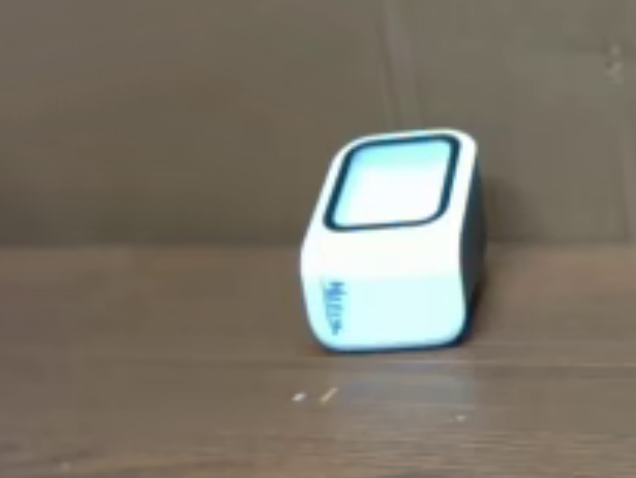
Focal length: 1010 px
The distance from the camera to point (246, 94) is 28.7 inches.
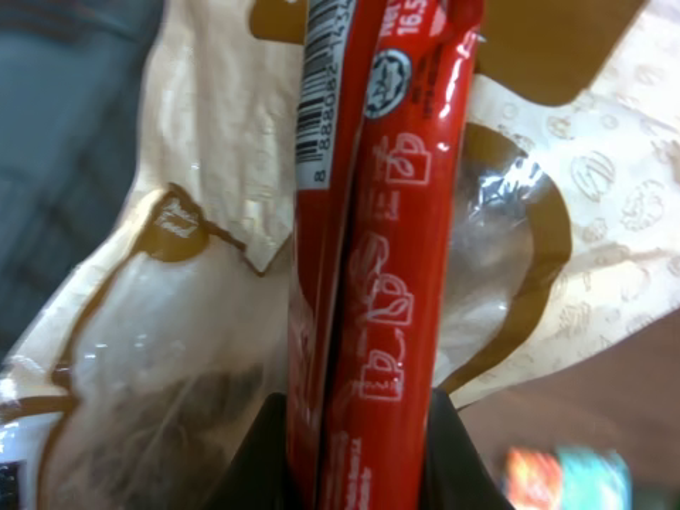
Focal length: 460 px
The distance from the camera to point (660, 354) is 21.7 inches.
